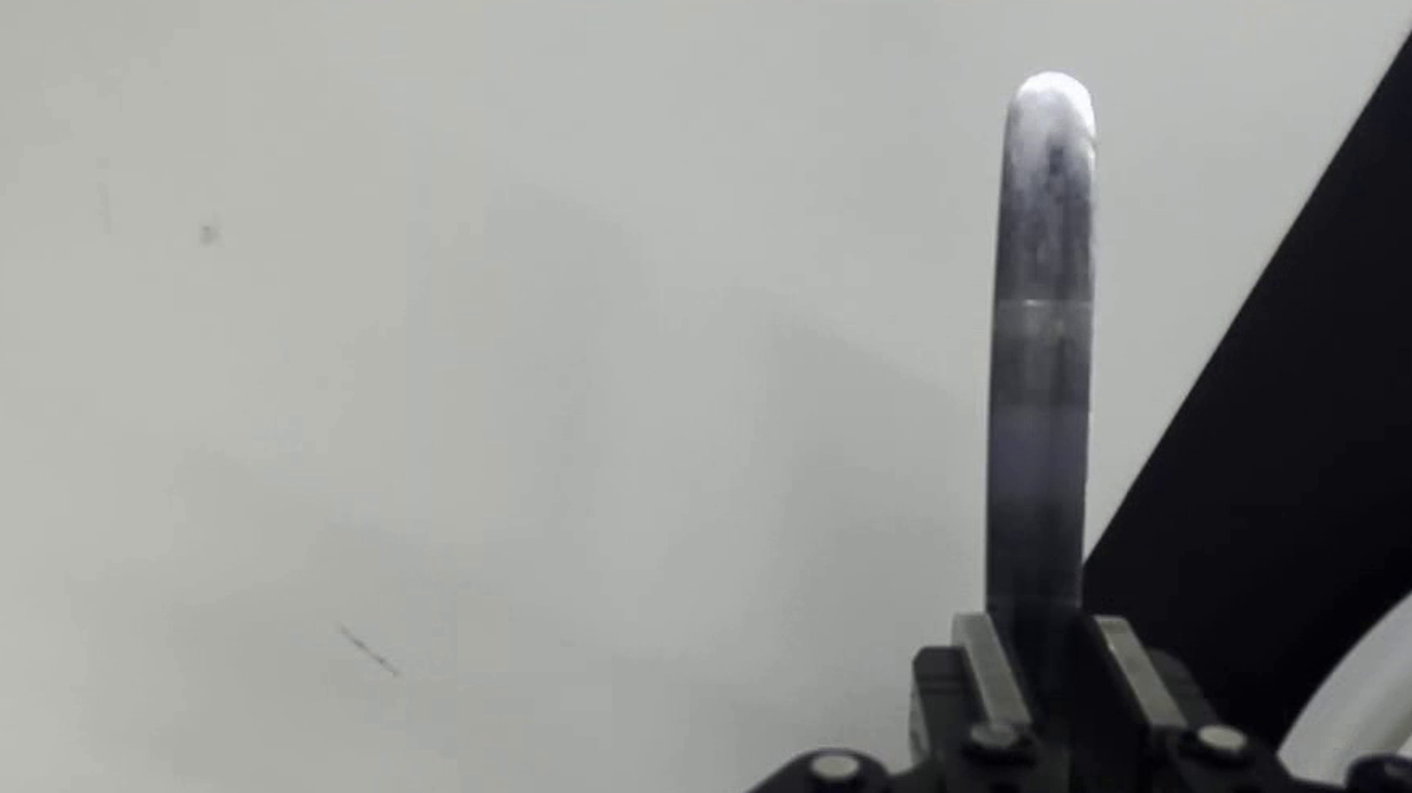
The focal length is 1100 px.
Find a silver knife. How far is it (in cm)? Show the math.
Location: (1040, 378)
Edge pixels: (1030, 616), (1052, 73)
Span in the image = √((1052 - 1030)² + (616 - 73)²) = 543 px
True span ≈ 7.9 cm
Depth = focal length × true span / span in the image = 1100 × 7.9 / 543 = 16.0 cm
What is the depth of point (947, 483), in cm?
27.7
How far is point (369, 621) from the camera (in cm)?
30.4
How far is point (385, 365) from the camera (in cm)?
27.6
